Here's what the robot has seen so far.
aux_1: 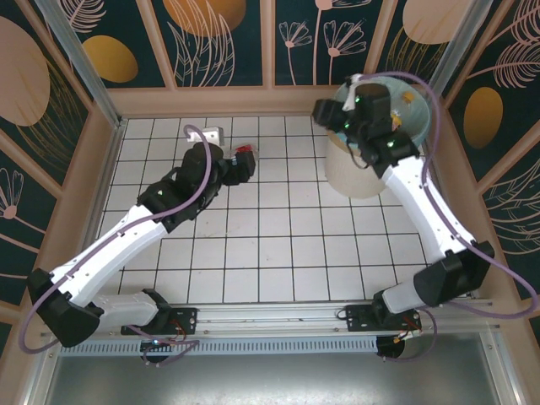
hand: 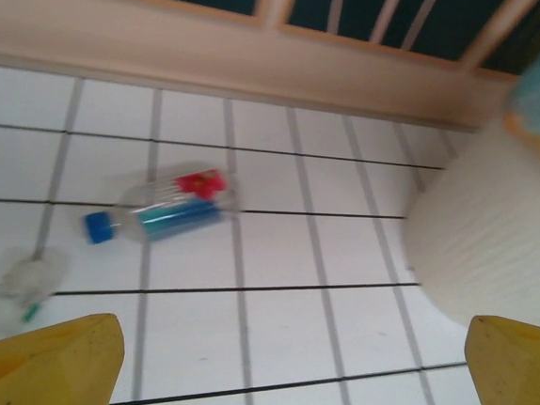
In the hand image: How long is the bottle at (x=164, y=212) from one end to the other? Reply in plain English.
17.9 cm end to end.
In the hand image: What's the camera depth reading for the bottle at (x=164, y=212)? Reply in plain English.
About 41.8 cm.
